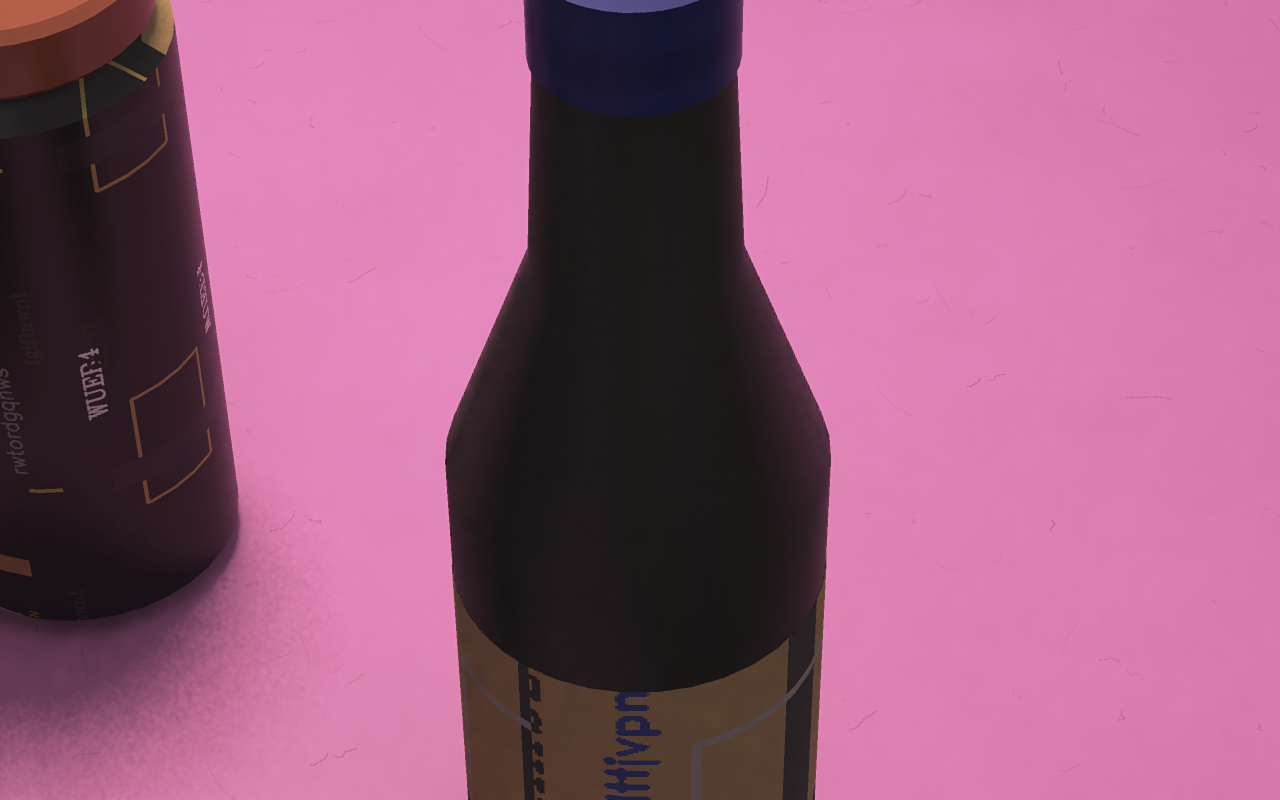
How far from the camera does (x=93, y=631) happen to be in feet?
2.07

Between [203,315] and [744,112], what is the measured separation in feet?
0.66

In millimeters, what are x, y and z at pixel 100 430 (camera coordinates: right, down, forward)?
(-106, 6, 592)

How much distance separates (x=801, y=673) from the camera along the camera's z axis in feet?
1.58

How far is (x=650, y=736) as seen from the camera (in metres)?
0.47

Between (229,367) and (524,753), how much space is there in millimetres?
230

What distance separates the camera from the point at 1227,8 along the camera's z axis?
79.1 centimetres

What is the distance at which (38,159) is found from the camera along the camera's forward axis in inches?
21.45

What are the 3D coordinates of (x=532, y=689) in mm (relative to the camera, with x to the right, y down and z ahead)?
(-17, 45, 470)

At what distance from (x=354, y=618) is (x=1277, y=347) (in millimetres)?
222

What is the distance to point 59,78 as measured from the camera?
53.9cm

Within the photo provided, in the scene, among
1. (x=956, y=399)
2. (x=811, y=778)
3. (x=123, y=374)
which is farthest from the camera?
(x=956, y=399)

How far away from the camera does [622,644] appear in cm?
45.6

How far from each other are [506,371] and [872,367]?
0.25 m

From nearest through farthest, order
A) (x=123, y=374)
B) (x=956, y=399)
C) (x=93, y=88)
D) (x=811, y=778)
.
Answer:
(x=811, y=778) < (x=93, y=88) < (x=123, y=374) < (x=956, y=399)

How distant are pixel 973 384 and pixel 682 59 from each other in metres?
0.29

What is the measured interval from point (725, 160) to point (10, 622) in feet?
0.88

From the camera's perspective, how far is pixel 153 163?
1.851 ft

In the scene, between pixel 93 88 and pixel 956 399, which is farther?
pixel 956 399

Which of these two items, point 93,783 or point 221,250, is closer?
point 93,783

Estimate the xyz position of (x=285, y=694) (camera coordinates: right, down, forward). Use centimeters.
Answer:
(-7.2, 6.0, 61.7)

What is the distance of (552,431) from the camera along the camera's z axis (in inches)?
17.38
